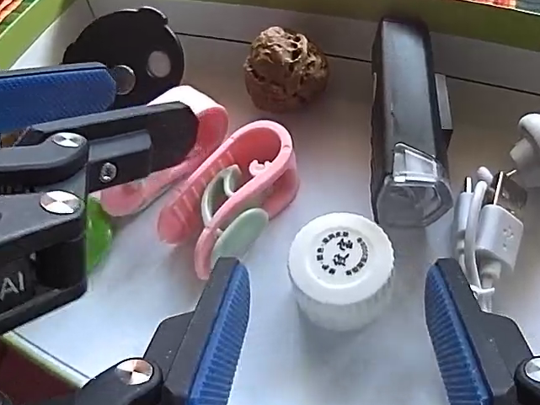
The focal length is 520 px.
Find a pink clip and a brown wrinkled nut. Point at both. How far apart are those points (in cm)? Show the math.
Pink clip: at (259, 149), depth ≈ 15.8 cm
Brown wrinkled nut: at (286, 69), depth ≈ 16.6 cm
Gap in the image plane ≈ 2.7 cm
Depth gap = 16.6 - 15.8 = 0.8 cm
Straight-line distance = √(gap in the image plane² + depth gap²) = √(2.7² + 0.8²) = 2.8 cm
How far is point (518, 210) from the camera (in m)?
0.148
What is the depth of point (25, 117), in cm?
13.9
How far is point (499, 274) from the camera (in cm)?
12.9
